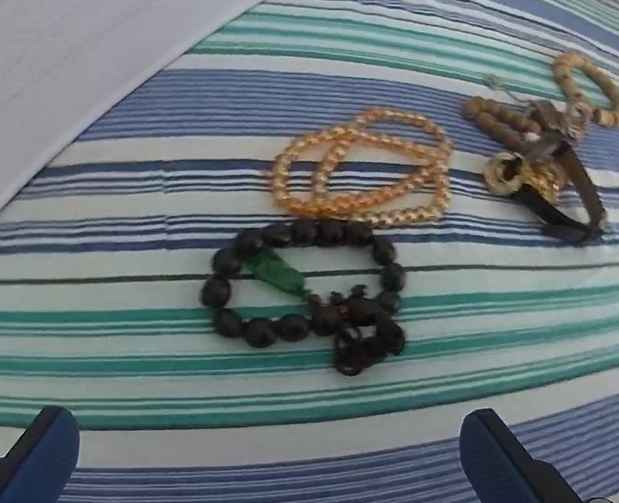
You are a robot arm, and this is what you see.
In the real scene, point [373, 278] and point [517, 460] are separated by 126 mm, point to point.
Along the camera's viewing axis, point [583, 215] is 261 mm out.
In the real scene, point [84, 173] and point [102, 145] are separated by 18 mm, point to point.
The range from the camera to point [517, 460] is 82 mm.
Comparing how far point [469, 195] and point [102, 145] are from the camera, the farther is point [469, 195].
